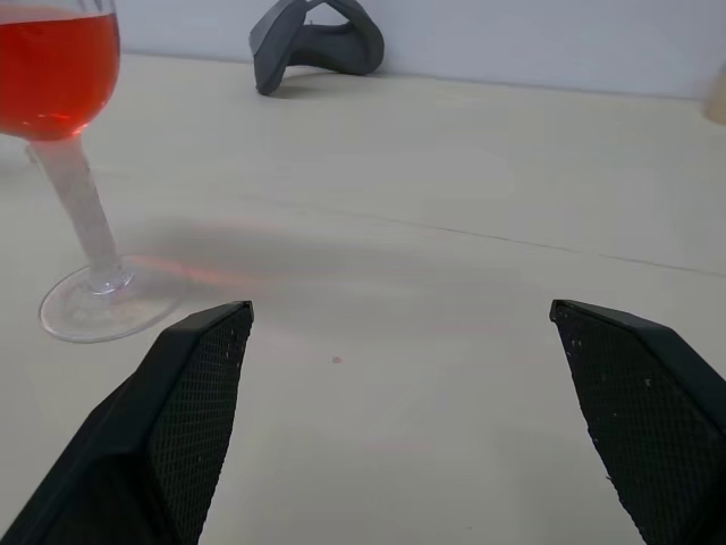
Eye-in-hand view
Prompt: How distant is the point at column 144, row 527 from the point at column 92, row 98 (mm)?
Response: 164 mm

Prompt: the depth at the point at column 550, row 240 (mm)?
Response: 269 mm

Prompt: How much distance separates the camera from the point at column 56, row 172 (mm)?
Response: 179 mm

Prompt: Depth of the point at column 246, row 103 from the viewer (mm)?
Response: 476 mm

